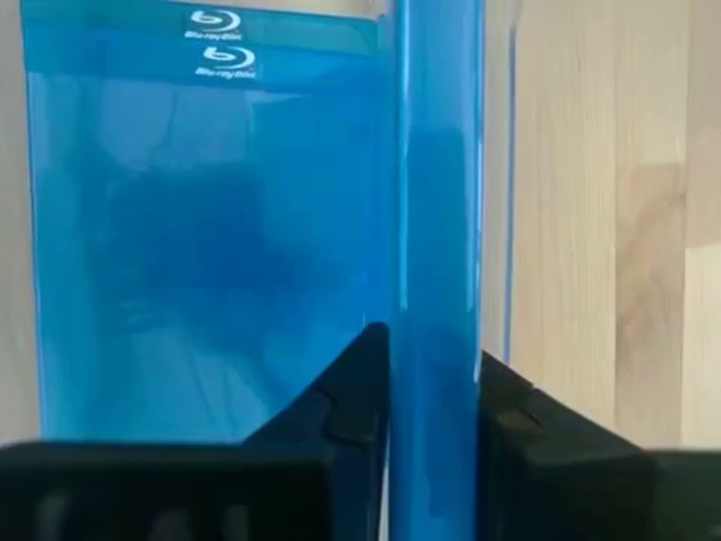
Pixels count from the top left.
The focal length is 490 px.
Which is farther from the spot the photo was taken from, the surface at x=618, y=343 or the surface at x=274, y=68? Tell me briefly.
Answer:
The more distant is the surface at x=618, y=343.
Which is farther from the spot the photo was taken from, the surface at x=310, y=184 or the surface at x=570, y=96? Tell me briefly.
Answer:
The more distant is the surface at x=570, y=96.
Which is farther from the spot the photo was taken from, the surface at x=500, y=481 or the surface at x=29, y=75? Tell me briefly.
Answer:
The more distant is the surface at x=29, y=75.
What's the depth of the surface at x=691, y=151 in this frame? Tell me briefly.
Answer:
It's about 0.270 m away.
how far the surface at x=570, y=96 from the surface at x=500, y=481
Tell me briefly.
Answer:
About 0.235 m apart.
